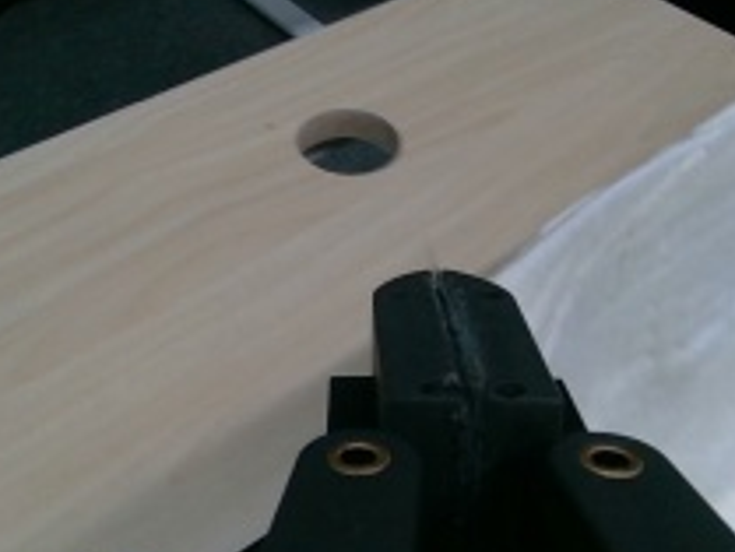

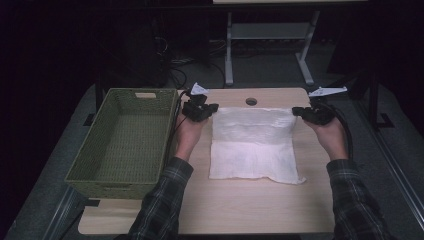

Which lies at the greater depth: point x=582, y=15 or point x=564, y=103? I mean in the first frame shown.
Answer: Point x=582, y=15.
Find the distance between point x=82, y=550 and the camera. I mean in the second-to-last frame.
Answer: 22.9 centimeters.
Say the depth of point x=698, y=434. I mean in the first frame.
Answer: 25.2 centimeters.
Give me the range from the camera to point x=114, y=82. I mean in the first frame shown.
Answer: 150.8 centimeters.
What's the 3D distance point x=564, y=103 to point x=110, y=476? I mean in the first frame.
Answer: 28.7 centimeters.
